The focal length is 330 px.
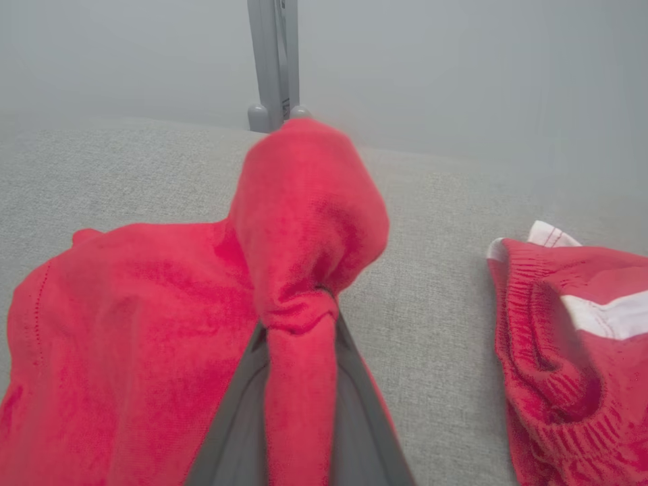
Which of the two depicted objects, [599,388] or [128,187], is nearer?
[599,388]

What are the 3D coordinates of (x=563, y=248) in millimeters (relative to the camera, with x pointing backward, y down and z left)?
(-190, 3, -130)

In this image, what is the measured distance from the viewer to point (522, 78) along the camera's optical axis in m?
0.491

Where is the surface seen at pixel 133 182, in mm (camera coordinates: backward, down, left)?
(-261, -49, 153)

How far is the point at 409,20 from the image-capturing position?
47.2 centimetres

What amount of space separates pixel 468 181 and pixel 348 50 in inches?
13.15

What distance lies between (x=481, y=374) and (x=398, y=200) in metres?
0.137

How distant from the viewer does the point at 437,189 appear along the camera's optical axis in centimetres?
27.8

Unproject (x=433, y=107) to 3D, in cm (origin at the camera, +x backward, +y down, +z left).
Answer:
(-54.8, -20.9, -16.8)

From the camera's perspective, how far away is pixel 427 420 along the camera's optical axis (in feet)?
0.521

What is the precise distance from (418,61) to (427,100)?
5.9 cm

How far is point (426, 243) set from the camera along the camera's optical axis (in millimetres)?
234

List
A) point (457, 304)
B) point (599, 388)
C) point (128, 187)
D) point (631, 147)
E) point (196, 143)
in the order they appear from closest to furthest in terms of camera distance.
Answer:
point (599, 388) → point (457, 304) → point (128, 187) → point (196, 143) → point (631, 147)

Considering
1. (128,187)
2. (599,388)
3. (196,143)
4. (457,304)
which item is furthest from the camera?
(196,143)

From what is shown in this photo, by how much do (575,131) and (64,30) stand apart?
85.0 cm

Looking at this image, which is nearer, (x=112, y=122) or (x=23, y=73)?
(x=112, y=122)

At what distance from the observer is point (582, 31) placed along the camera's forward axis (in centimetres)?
43.7

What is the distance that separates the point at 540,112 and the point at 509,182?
30.7 centimetres

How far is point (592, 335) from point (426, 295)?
8.0 cm

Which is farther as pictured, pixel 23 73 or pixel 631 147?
pixel 23 73

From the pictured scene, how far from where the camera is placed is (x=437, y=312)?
7.78 inches

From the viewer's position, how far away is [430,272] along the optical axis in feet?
0.713

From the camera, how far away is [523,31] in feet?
1.485
